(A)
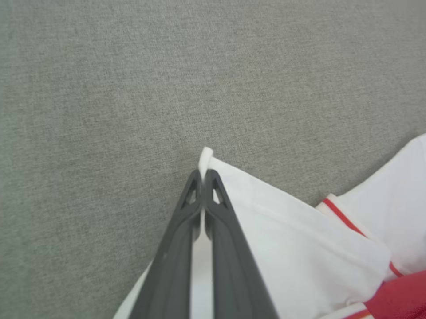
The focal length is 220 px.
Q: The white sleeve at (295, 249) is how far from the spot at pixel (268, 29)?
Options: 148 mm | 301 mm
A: 148 mm
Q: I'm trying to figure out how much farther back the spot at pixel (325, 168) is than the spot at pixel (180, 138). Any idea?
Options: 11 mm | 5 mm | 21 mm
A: 21 mm
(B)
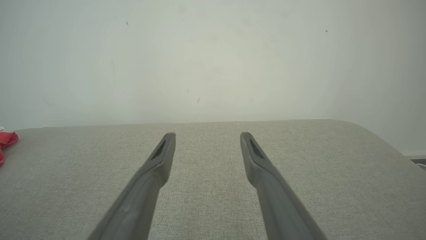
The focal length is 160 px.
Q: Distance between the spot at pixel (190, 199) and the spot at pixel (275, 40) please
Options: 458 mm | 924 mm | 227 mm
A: 458 mm
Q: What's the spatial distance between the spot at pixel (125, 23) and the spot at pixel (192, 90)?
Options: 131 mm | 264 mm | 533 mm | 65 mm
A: 264 mm
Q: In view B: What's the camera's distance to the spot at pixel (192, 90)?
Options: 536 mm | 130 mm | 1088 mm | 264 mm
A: 536 mm
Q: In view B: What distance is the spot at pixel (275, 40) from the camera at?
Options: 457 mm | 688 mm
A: 457 mm
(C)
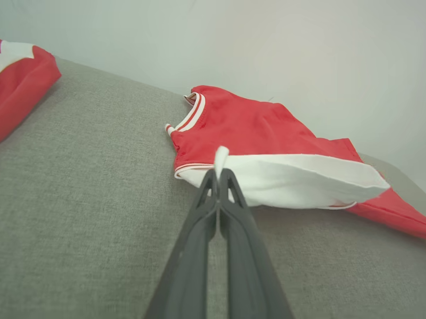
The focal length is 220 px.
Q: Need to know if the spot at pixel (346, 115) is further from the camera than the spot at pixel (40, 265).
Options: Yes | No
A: Yes
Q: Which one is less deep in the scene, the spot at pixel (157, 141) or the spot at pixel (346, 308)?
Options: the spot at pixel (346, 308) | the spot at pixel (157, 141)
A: the spot at pixel (346, 308)
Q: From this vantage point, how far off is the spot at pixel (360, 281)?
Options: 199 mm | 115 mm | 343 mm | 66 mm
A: 199 mm
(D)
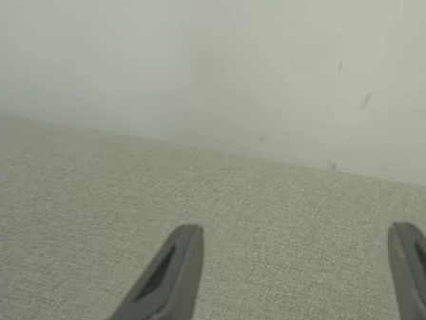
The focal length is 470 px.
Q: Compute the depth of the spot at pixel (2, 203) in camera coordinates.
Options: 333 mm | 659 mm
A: 333 mm
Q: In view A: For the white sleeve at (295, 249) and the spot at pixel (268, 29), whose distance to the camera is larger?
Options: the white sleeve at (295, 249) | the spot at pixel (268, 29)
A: the spot at pixel (268, 29)
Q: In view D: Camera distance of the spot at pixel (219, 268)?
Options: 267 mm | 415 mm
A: 267 mm
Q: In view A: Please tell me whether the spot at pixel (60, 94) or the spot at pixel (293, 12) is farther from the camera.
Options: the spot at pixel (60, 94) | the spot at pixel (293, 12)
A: the spot at pixel (293, 12)
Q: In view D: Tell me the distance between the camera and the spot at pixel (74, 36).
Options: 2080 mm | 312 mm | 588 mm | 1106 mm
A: 588 mm
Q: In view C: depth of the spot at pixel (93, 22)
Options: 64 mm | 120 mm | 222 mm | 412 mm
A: 412 mm
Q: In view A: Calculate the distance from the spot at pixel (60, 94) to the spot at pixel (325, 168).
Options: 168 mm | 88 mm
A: 168 mm
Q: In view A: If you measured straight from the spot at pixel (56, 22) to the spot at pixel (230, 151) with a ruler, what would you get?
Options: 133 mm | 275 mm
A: 133 mm
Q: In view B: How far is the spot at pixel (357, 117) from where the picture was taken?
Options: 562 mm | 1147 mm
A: 562 mm
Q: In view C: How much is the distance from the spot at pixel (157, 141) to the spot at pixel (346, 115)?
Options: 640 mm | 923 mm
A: 640 mm
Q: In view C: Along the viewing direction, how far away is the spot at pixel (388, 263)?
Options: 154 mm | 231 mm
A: 231 mm
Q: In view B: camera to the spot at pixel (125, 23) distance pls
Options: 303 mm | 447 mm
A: 447 mm
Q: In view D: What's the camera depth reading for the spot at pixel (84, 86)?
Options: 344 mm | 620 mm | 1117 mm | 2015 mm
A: 620 mm
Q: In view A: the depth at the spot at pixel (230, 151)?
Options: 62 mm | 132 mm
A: 132 mm
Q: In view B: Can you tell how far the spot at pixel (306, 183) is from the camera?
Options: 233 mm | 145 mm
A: 233 mm
